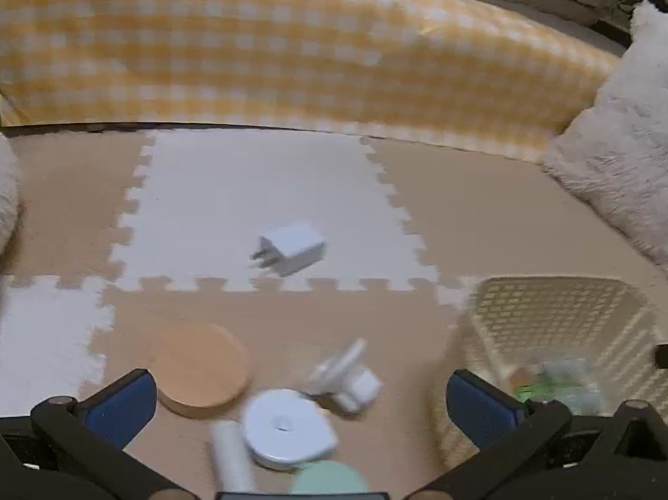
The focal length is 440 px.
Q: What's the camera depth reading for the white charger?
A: It's about 370 millimetres away.
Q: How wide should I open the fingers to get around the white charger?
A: I'd put it at 41 millimetres.
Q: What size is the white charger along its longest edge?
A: Somewhere around 63 millimetres.
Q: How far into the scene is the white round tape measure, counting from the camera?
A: It's about 254 millimetres away.
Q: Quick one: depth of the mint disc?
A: 238 millimetres from the camera.
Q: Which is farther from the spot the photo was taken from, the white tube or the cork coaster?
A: The cork coaster is more distant.
